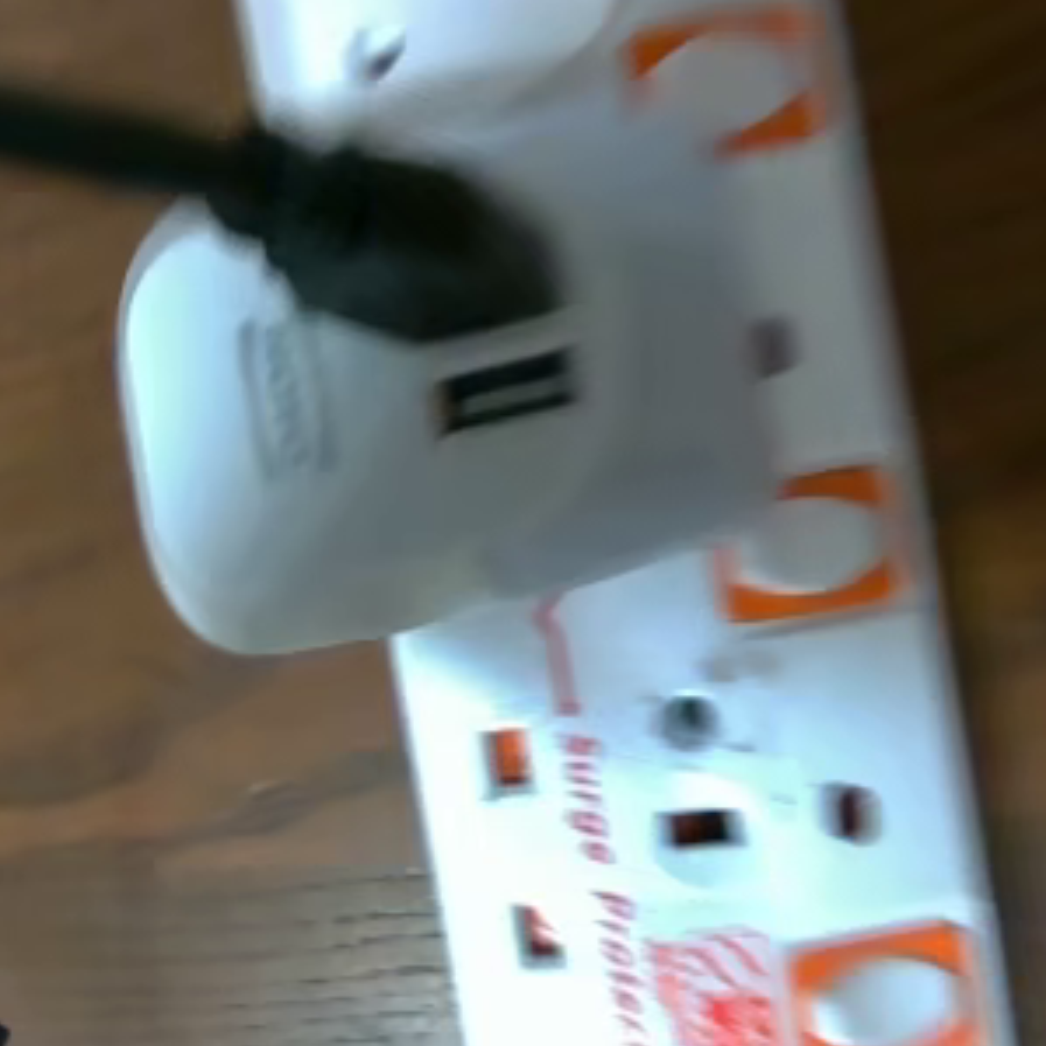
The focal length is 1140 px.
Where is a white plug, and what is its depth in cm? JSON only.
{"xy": [386, 481], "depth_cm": 10.9}
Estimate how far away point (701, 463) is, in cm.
10.4
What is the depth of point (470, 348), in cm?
10.5
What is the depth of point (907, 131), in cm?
14.7
